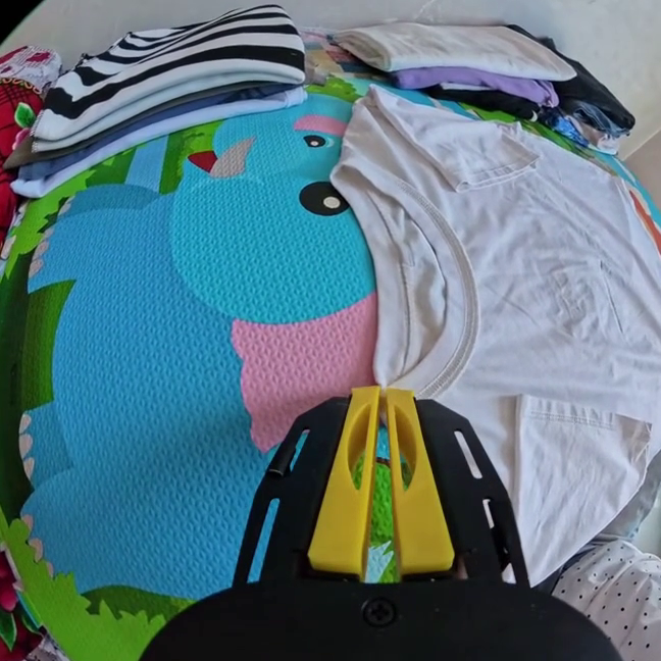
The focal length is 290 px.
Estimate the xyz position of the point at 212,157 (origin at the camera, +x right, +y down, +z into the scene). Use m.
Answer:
(-0.144, -0.205, 0.302)

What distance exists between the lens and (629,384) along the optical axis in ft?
0.757

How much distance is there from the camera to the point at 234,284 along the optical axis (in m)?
0.240

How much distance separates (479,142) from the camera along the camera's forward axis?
15.29 inches

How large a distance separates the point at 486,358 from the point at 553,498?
0.160m

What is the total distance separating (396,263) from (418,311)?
0.164 ft

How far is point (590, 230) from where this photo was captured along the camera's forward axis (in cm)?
34.4

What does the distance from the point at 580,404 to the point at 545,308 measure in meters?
0.116

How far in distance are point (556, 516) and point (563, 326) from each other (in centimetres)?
21.1

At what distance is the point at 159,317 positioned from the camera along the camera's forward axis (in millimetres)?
222

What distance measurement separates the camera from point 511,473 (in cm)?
18.9

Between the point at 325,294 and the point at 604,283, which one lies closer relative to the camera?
the point at 325,294

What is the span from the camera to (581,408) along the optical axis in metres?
0.218

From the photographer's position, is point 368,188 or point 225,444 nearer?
point 225,444

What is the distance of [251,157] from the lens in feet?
0.999

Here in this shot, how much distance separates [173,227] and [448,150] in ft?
1.144

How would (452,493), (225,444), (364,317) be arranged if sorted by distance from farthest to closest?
(364,317) > (225,444) > (452,493)

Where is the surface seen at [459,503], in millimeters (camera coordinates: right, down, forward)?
(33, 45, 61)

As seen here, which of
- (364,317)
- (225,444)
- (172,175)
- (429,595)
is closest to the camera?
(429,595)

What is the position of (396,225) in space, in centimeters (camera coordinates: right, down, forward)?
(6.0, -10.4, 27.1)

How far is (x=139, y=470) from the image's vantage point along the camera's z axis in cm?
17.5

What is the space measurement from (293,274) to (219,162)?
18.4 cm

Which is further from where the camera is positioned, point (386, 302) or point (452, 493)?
point (386, 302)
